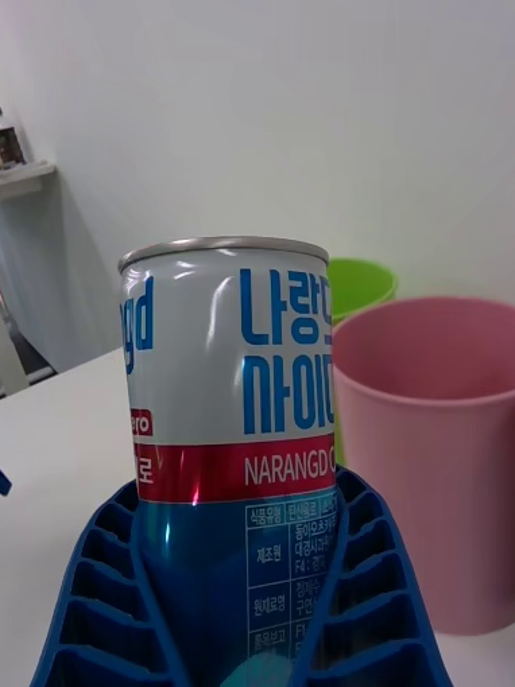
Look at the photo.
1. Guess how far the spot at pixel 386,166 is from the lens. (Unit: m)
0.580
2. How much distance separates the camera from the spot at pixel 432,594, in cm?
41.6
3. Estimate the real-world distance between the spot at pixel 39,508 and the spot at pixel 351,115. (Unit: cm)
59.4
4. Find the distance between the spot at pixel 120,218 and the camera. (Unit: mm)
1258
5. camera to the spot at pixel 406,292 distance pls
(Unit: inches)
24.6
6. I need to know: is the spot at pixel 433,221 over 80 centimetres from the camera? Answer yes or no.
no
